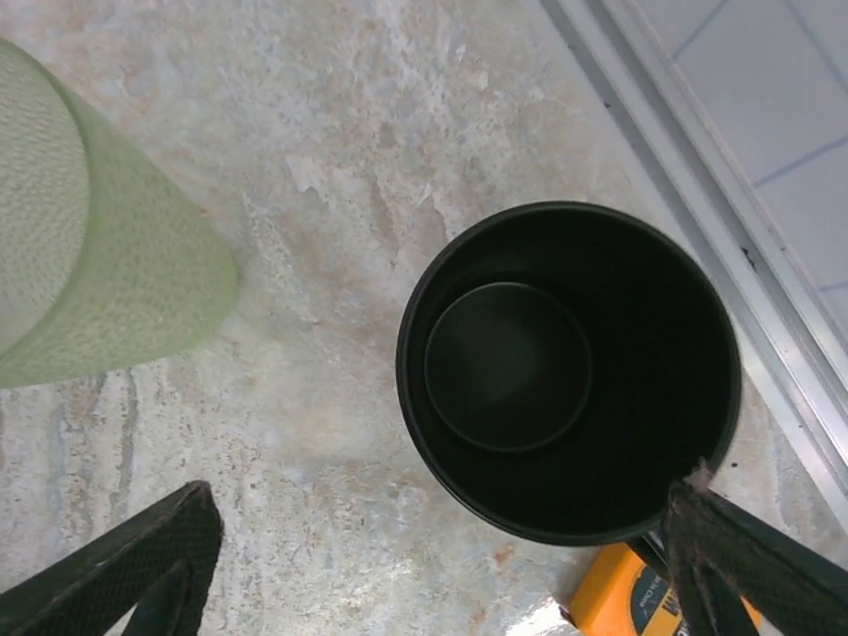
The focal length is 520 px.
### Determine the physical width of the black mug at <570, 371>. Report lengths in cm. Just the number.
8.1

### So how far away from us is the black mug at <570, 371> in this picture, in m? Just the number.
0.211

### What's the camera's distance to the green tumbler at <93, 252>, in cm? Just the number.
10.4

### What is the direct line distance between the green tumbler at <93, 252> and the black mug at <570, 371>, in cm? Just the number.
16.8

